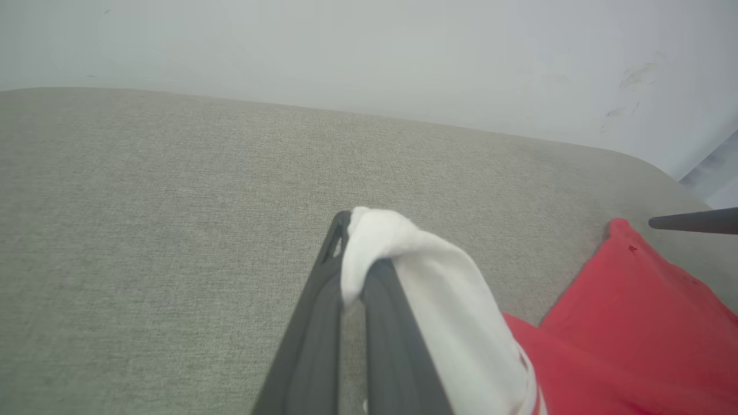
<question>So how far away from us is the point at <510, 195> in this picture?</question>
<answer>~0.312 meters</answer>
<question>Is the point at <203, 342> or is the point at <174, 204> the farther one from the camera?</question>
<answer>The point at <174, 204></answer>
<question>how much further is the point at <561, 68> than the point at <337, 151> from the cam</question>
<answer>~0.280 meters</answer>
